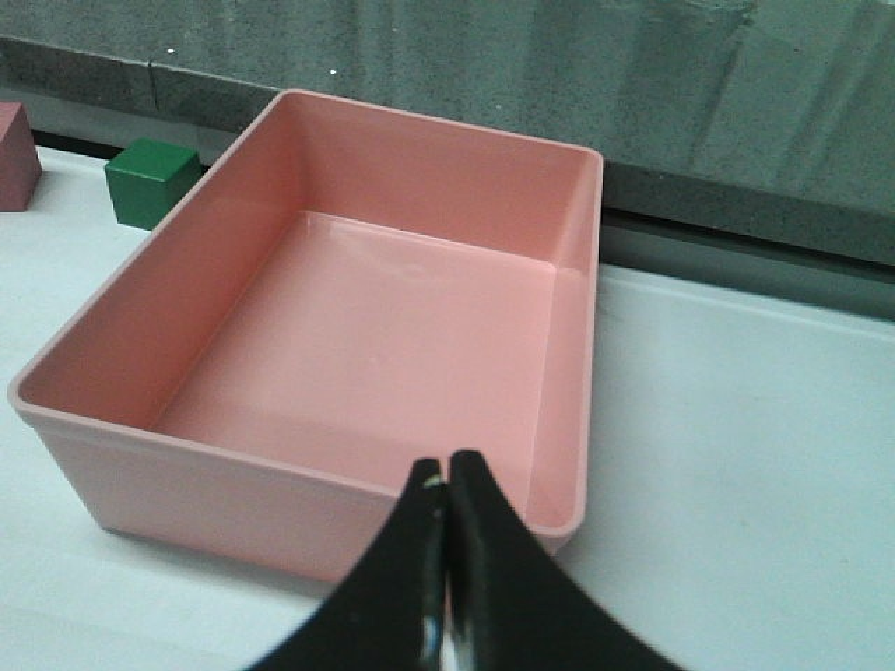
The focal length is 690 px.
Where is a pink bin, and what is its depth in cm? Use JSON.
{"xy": [361, 301], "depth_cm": 49.5}
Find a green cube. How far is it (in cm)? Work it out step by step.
Location: (150, 175)
Edge pixels: (115, 212), (176, 146)
Apparent size = √((176 - 115)² + (212 - 146)²) = 90 px
Physical size ≈ 6.7 cm
Distance from the camera = focal length × physical size / apparent size = 690 × 6.7 / 90 = 51.4 cm
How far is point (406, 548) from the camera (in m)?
0.083
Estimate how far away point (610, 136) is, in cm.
53.6
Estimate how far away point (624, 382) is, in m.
0.473
